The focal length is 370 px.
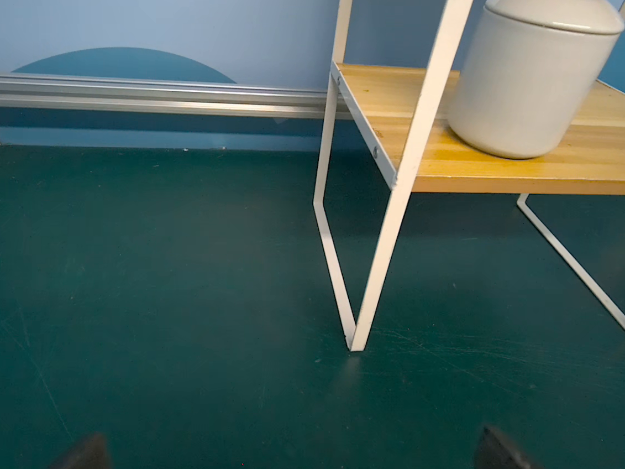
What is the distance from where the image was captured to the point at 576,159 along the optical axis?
26.0cm

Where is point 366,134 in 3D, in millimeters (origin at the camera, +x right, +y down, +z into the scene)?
(37, -65, 261)

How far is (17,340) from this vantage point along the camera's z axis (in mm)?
279

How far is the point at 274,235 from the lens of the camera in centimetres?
40.3

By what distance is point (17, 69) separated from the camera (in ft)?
1.443

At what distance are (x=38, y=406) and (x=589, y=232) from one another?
0.594 m

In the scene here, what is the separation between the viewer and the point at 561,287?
0.406 m

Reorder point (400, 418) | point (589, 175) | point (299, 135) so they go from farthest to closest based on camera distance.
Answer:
1. point (299, 135)
2. point (400, 418)
3. point (589, 175)

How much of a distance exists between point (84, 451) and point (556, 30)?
259mm

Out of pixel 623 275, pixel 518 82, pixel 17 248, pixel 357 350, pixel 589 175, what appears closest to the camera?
pixel 518 82

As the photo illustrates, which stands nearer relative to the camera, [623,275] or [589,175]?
[589,175]

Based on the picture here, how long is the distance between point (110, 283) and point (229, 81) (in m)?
0.302

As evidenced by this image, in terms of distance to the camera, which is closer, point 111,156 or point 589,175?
point 589,175

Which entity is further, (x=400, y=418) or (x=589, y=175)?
(x=400, y=418)

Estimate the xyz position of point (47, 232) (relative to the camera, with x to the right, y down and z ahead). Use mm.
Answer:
(-272, -3, 363)

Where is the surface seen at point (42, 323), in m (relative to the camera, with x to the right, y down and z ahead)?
(-0.222, 0.068, 0.293)

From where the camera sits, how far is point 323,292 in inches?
14.00

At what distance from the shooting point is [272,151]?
0.523 meters

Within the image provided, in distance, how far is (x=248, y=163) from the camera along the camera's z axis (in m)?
0.494

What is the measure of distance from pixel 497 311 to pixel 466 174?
19.4cm

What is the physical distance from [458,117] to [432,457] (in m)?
0.218

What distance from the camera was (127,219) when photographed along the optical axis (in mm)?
391

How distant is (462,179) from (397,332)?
156 mm
